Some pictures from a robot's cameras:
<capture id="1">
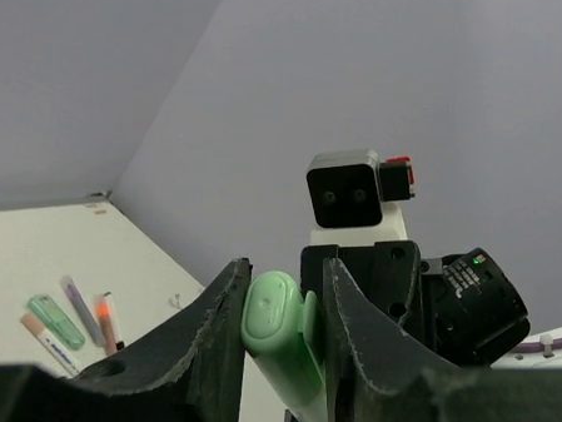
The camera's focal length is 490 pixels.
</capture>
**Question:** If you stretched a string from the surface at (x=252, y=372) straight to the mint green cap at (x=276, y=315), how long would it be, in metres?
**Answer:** Around 0.653 metres, point to point.

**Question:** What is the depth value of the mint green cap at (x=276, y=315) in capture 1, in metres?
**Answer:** Close to 0.121 metres.

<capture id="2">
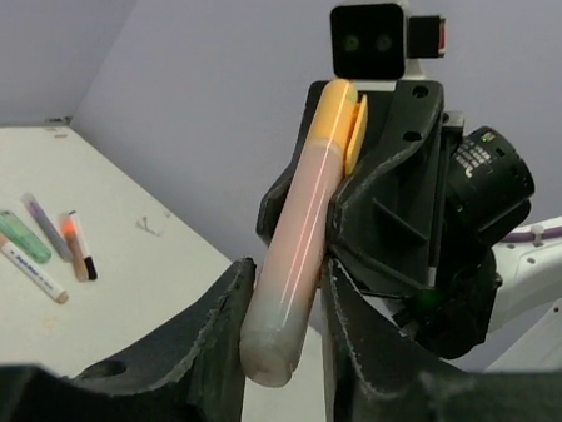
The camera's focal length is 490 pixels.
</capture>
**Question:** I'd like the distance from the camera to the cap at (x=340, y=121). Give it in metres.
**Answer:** Maybe 0.168 metres.

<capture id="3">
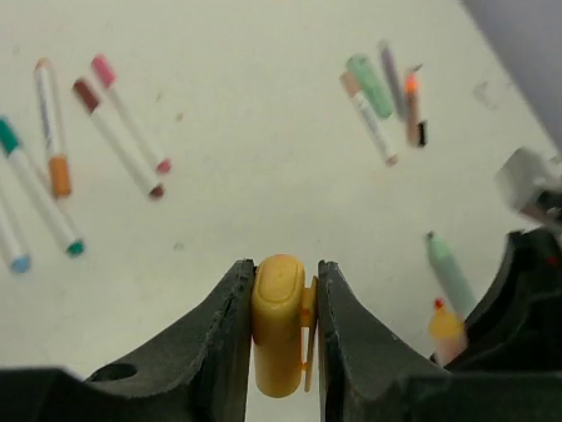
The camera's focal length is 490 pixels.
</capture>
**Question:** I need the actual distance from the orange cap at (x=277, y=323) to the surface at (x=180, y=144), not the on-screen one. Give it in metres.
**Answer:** 0.342 metres or so.

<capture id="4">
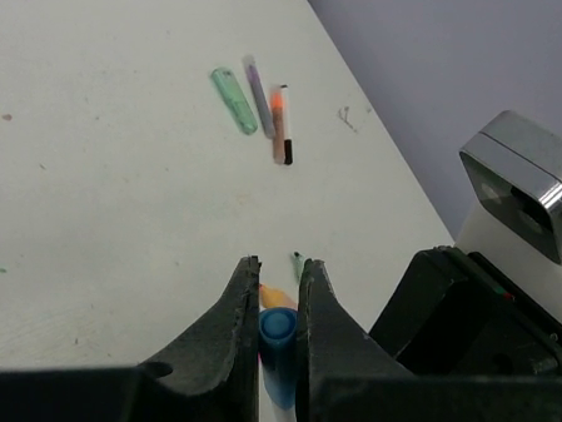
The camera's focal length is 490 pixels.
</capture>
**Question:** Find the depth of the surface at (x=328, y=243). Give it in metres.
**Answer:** The surface at (x=328, y=243) sits about 0.556 metres away.

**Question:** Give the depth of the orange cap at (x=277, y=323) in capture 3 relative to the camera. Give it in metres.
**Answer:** 0.131 metres or so.

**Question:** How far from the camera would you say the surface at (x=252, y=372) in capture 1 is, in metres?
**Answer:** It's roughly 0.738 metres from the lens.

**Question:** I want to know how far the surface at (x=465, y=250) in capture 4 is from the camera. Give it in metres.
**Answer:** That's 0.200 metres.

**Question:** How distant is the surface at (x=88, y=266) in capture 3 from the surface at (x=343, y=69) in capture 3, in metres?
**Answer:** Best guess: 0.361 metres.

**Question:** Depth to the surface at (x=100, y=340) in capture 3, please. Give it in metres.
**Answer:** Somewhere near 0.360 metres.

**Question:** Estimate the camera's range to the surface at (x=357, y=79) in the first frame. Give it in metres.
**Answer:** Estimated at 0.797 metres.

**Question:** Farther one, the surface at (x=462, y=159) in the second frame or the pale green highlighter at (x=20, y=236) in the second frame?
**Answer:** The pale green highlighter at (x=20, y=236) in the second frame, I'd say.

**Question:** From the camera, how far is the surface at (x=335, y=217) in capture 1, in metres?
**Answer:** About 0.285 metres.

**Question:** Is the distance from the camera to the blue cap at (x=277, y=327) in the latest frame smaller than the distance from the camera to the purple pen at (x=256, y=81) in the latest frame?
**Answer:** yes

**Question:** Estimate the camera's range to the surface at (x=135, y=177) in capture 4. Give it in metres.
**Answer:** About 0.439 metres from the camera.

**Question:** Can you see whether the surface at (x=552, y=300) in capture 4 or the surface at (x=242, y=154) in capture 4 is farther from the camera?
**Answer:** The surface at (x=242, y=154) in capture 4 lies farther out.

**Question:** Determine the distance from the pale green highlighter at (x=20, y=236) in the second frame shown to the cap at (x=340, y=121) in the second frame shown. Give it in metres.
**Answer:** approx 0.523 metres

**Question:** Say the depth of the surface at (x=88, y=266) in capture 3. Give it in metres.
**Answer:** Roughly 0.377 metres from the viewpoint.

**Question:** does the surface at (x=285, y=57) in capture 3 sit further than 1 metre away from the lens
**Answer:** no

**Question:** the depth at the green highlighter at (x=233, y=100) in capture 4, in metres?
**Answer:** About 0.556 metres from the camera.

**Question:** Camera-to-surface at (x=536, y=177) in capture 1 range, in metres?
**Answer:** Looks like 0.702 metres.

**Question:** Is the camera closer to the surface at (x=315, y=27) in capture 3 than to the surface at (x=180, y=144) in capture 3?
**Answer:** no

